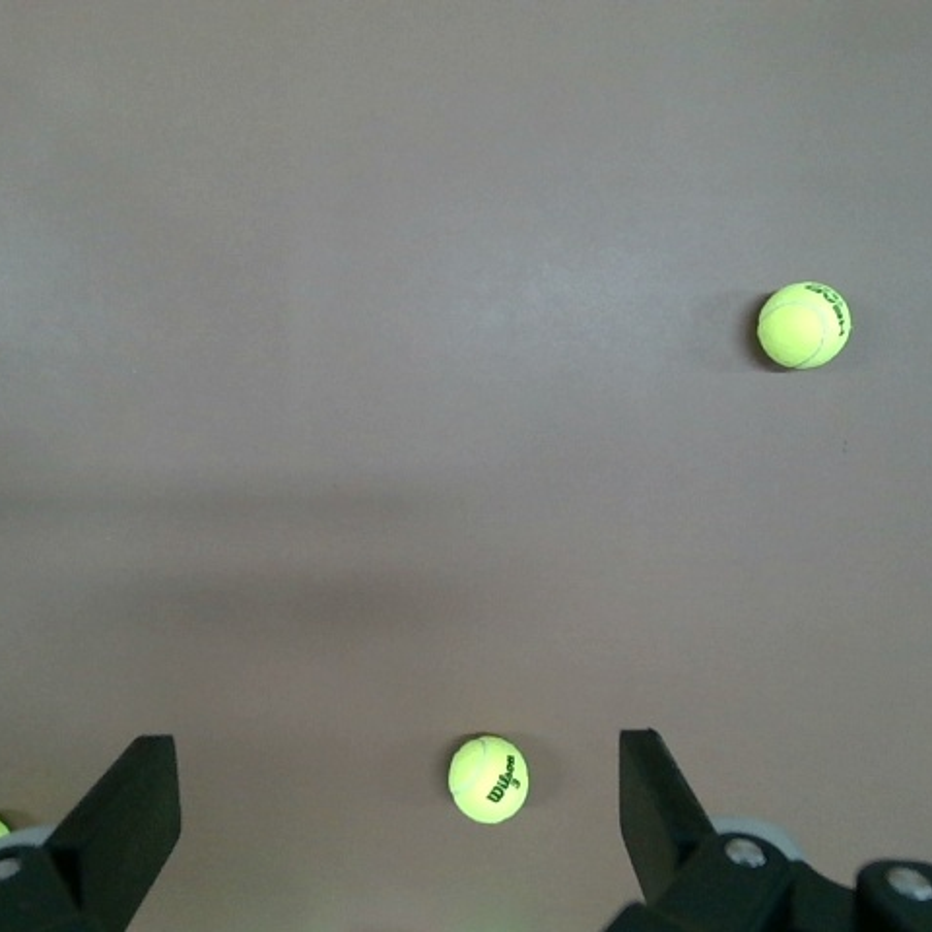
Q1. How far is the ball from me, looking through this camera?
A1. 24.2in

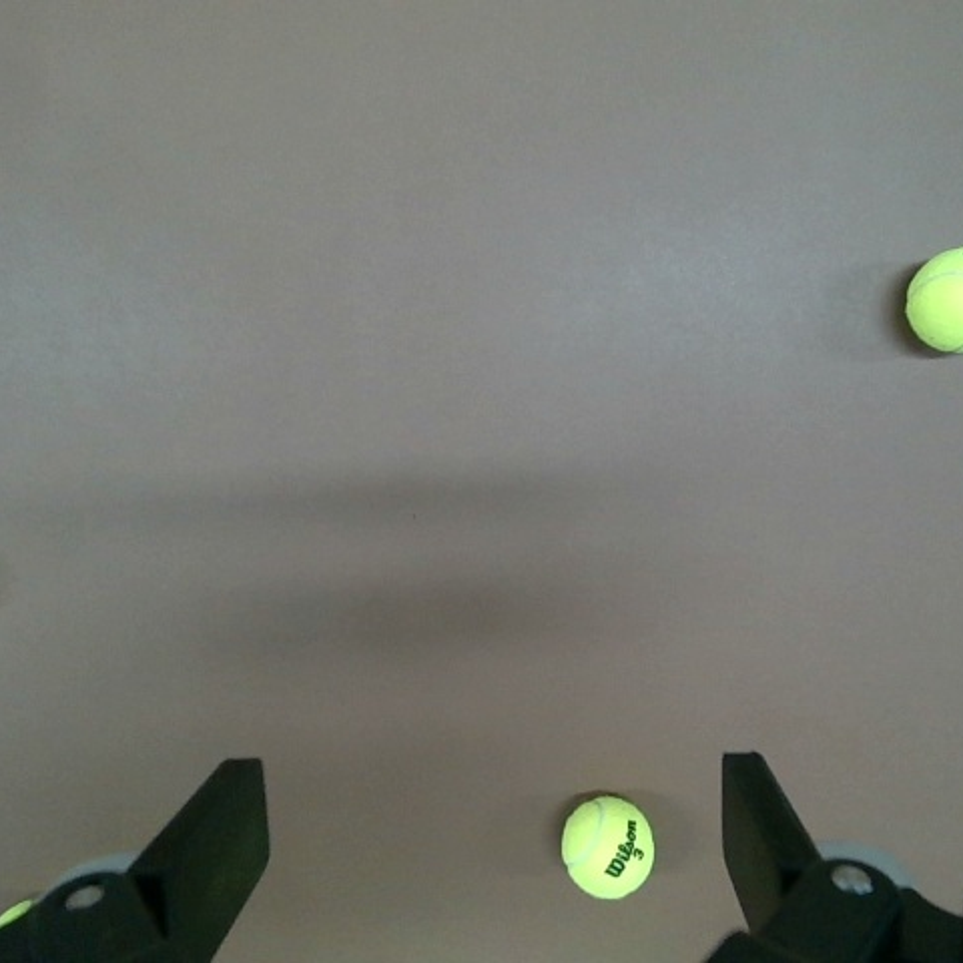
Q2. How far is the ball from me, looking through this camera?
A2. 21.5in

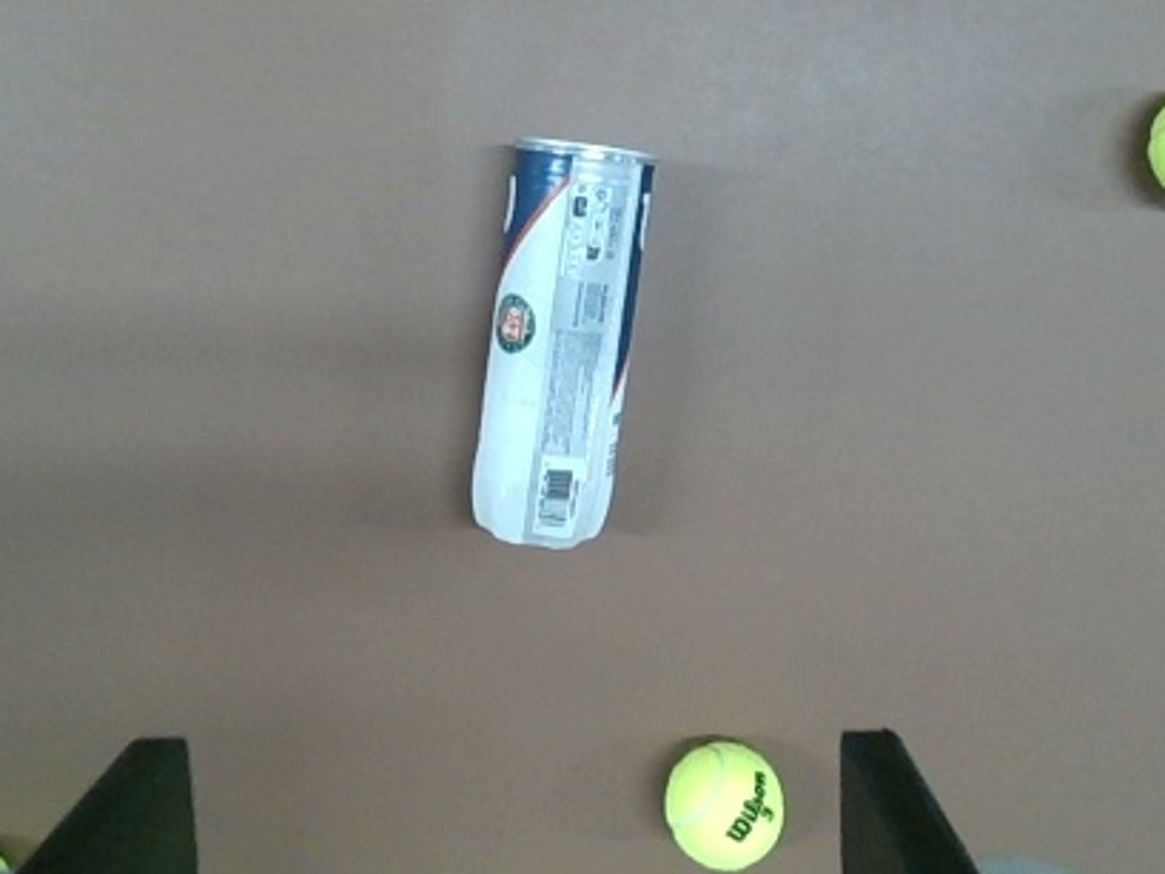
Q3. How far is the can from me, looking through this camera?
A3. 21.9in

